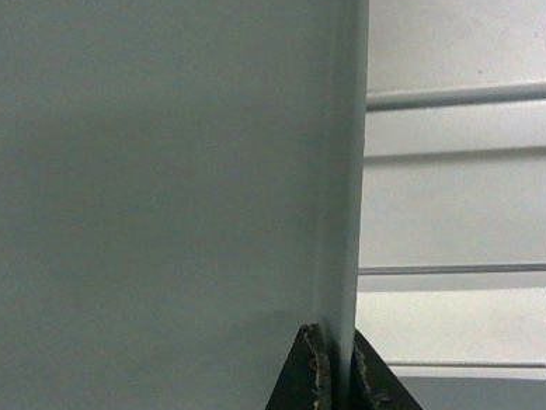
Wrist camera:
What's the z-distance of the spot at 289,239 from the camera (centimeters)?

11.3 cm

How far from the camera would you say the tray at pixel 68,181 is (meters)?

0.131 m

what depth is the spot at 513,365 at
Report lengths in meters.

0.722 m

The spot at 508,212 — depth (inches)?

20.9 in

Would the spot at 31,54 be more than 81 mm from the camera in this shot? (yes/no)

yes

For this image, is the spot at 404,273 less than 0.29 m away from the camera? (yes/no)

no

